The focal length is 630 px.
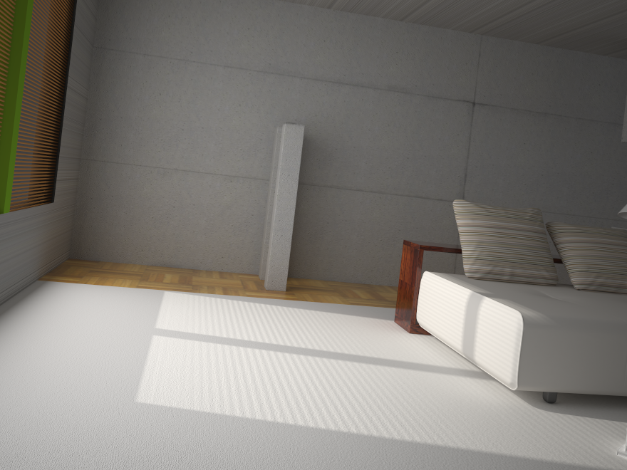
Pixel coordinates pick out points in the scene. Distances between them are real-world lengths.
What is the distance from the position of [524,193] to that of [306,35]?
3301mm

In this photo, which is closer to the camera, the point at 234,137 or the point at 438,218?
the point at 234,137

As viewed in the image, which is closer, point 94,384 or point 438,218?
point 94,384

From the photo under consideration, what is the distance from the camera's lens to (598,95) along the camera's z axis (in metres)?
7.84

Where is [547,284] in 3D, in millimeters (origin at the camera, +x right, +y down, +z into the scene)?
(1831, 384, 4960)

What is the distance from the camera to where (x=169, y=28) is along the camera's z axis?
6.82m

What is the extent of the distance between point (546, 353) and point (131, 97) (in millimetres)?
5113

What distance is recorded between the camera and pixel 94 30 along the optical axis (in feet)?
21.8

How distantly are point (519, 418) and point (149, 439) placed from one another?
6.28 ft

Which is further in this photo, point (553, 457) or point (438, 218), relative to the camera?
point (438, 218)

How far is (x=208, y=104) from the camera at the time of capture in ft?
22.9

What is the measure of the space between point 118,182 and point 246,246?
1.58m

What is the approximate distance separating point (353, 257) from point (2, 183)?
13.6ft

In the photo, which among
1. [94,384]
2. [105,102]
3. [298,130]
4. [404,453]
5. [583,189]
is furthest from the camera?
[583,189]

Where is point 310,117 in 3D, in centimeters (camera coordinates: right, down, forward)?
(-4, -136, 721)

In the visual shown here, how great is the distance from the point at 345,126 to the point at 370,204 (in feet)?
3.17

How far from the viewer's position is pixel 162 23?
6.80m

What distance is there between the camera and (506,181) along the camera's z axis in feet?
25.3

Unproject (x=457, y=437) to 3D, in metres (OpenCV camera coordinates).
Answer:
(0.68, 0.94, 3.03)

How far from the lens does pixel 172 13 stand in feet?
22.3

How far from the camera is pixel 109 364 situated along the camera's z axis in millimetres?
3506

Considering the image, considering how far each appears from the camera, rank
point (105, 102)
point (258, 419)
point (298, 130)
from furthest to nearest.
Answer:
point (105, 102) → point (298, 130) → point (258, 419)

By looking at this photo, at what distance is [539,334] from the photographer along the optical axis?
356 cm
